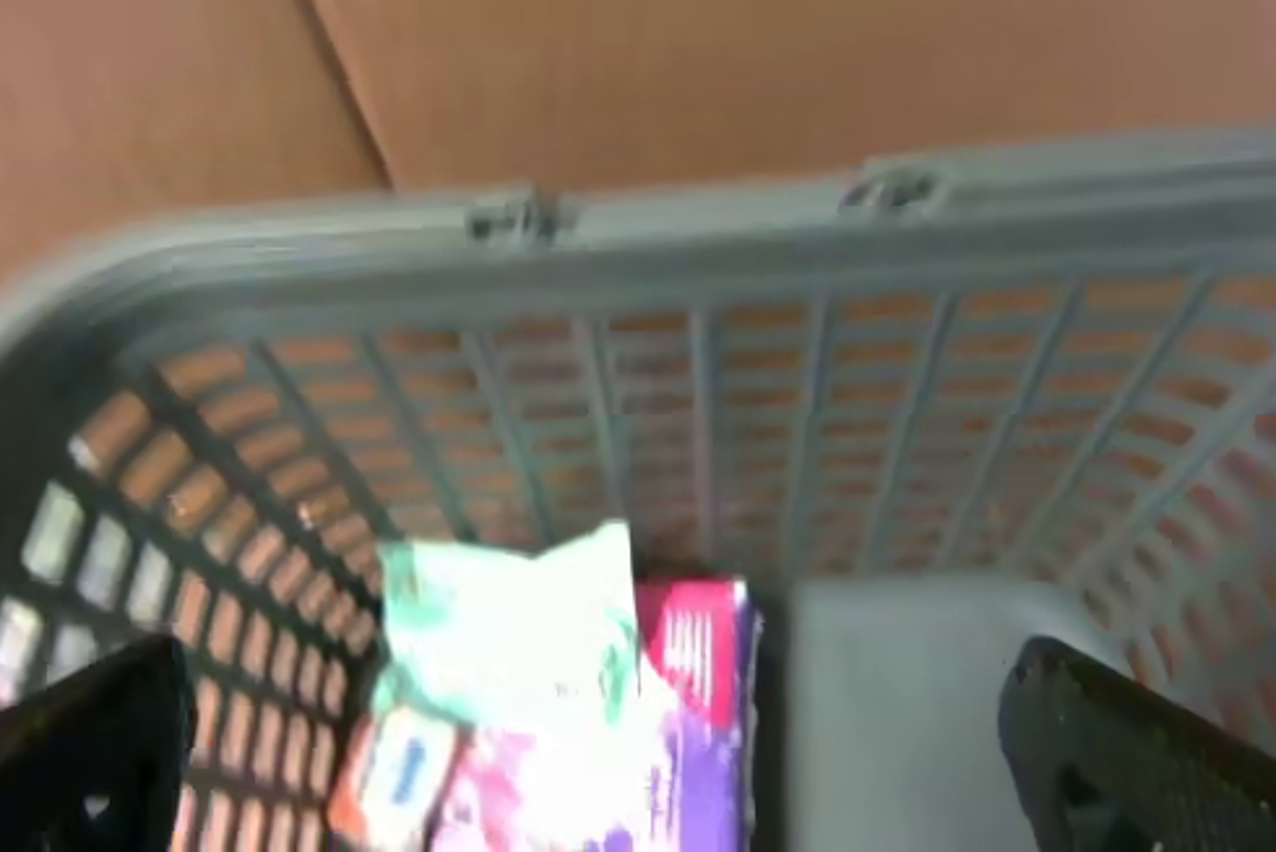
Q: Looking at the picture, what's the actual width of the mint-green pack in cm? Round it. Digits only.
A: 7
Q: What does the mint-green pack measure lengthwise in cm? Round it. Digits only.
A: 11
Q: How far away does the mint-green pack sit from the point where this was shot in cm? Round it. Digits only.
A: 35
